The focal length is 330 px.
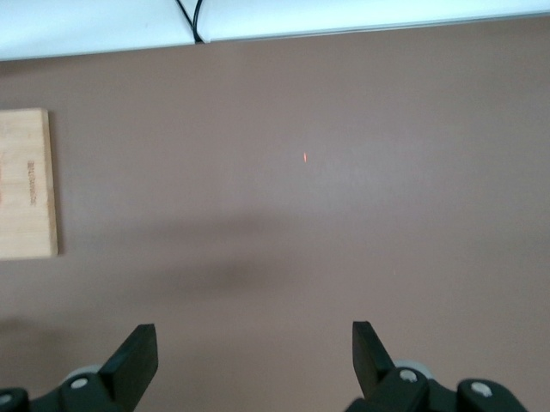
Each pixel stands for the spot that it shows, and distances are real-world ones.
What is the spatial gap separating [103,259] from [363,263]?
0.42m

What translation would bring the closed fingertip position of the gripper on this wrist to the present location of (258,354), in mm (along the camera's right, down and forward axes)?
(-20, 180, 378)

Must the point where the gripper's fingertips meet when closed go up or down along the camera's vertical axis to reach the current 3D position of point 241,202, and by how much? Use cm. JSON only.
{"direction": "up", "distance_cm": 6.7}

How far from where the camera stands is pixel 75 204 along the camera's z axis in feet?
1.78

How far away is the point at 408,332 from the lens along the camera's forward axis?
52.9cm

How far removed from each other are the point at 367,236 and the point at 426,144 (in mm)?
170

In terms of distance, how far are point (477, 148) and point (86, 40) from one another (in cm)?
64.3

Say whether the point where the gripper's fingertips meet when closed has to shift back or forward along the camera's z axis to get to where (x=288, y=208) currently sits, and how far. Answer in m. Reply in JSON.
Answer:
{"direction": "forward", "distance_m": 0.365}

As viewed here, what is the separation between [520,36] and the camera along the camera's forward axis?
0.50 meters

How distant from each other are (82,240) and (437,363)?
61.1 cm

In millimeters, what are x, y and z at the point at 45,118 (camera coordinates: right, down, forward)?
(-376, -145, 534)

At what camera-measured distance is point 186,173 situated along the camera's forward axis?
53.4 centimetres

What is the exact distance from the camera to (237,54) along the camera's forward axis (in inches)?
20.55

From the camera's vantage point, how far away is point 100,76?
0.53 meters

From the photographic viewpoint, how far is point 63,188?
0.54 metres

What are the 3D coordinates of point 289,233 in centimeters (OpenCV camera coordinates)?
(1.9, 4.2, 53.1)

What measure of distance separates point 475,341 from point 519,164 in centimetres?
28.7

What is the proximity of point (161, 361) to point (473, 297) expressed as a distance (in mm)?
517

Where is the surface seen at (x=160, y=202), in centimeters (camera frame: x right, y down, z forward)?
(-18.9, -0.8, 53.8)

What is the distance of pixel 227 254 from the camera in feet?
1.76

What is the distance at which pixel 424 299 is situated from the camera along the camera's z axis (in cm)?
52.5

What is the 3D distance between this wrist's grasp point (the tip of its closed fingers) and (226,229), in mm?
378
